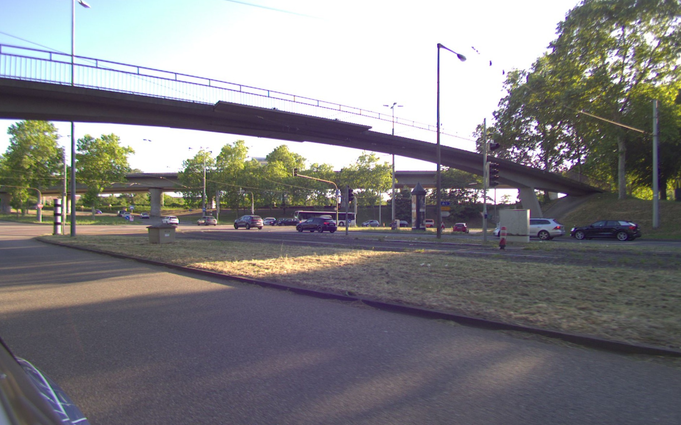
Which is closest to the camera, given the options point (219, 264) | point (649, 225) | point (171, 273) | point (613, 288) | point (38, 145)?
point (613, 288)

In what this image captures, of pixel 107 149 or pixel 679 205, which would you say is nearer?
pixel 679 205

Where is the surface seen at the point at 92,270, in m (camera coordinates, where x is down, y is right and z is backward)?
(1.62, -7.17, -10.33)

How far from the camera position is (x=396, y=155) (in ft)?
84.5

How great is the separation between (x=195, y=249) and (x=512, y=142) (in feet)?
131

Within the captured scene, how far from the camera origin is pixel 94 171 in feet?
220

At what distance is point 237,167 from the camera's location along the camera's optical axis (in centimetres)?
7782

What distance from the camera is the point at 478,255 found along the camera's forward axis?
1248cm

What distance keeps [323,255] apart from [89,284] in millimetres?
6585

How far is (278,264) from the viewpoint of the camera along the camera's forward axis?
10.4 meters

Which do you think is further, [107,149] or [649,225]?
[107,149]

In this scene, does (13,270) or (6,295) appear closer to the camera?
(6,295)

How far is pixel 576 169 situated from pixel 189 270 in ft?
201

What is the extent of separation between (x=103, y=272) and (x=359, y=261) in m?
7.18

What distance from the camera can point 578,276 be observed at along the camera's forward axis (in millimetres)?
7620

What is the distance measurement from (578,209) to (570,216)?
7.66ft

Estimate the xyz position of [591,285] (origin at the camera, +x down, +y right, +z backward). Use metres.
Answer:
(1.35, 4.76, -6.91)

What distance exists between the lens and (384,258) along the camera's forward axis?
11501 mm

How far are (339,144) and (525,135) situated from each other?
33.4 m

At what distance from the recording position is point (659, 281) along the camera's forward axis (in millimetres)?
6980

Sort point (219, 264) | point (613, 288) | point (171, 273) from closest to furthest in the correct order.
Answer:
point (613, 288) < point (171, 273) < point (219, 264)

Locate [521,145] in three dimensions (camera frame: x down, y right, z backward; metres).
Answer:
(-7.65, 21.29, -42.63)

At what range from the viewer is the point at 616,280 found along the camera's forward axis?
7.19 metres
